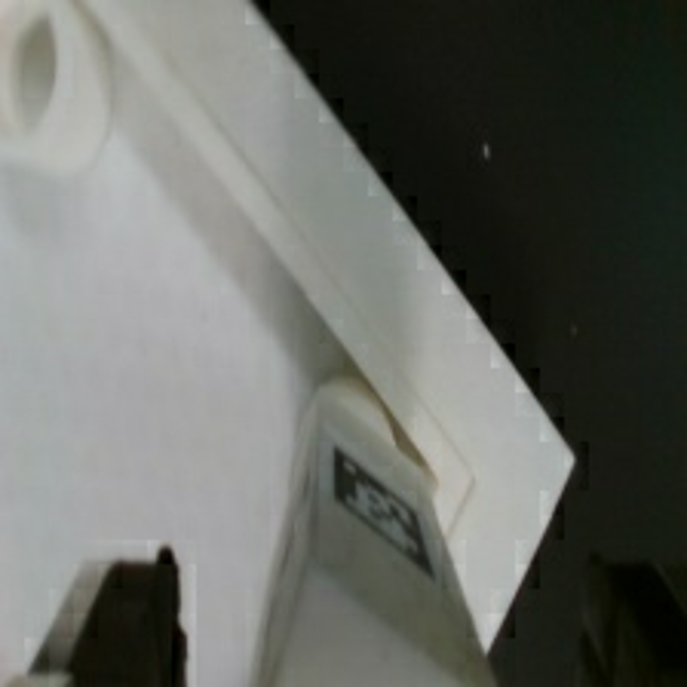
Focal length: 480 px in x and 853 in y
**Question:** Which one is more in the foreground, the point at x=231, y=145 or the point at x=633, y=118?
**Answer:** the point at x=231, y=145

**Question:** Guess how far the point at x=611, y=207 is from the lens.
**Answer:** 15.9cm

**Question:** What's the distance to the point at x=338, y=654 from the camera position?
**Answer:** 6.8cm

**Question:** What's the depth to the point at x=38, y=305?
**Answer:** 15.6cm

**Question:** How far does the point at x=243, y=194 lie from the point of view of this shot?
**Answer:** 13.0cm

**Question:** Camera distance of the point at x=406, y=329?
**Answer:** 13.3cm

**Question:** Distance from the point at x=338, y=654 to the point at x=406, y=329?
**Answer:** 7.1cm

